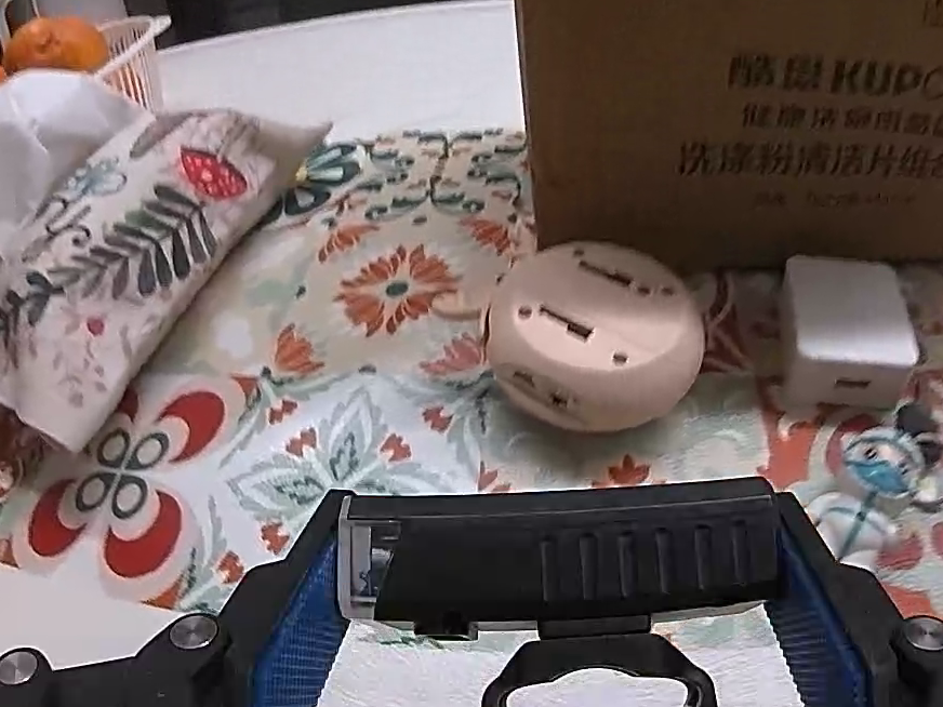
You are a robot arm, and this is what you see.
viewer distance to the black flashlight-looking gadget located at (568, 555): 3.7 in
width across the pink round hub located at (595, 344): 2.6 in
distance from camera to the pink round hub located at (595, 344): 7.6 in
